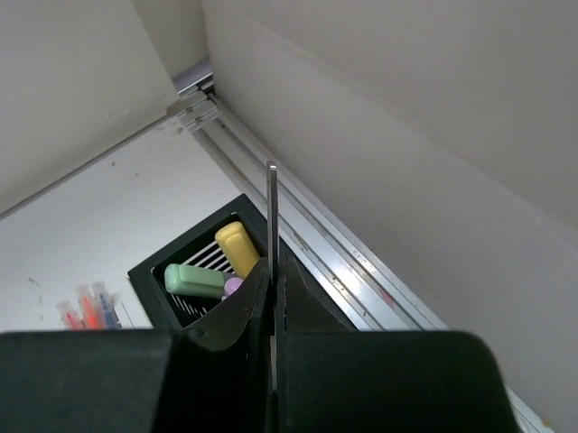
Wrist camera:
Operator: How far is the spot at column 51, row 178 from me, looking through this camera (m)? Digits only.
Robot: 0.498
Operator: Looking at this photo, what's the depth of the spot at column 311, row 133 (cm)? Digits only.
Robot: 40.2
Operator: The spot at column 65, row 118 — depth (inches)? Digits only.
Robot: 17.9
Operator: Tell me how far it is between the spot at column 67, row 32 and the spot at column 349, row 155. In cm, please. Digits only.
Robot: 34.3
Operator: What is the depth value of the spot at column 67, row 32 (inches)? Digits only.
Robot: 15.5
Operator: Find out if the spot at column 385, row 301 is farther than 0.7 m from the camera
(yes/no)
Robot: No
